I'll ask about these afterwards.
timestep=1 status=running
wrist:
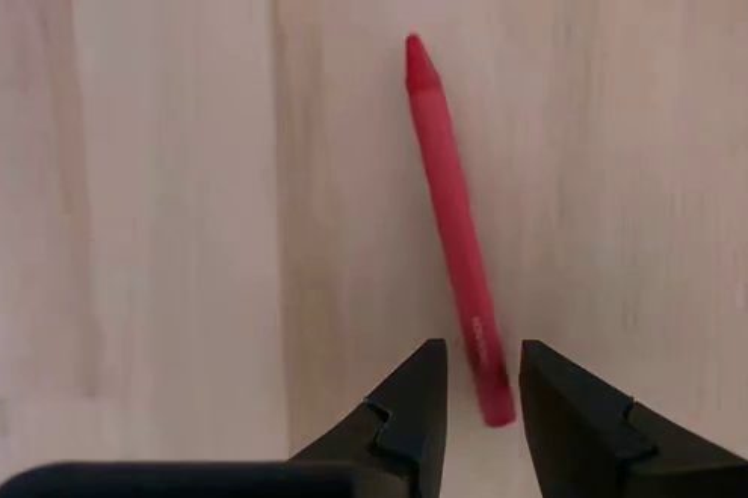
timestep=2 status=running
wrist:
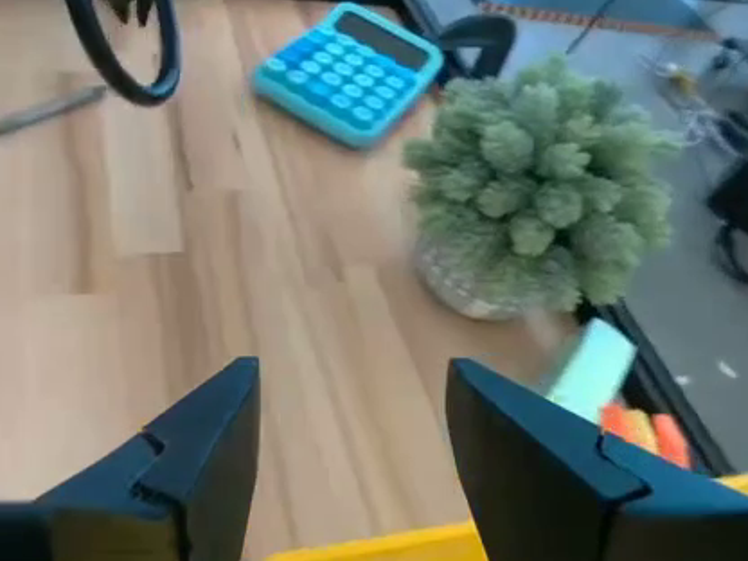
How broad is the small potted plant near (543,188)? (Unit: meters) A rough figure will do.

0.12 meters

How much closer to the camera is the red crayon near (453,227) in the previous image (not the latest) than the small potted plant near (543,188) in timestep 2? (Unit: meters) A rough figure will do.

0.18 meters

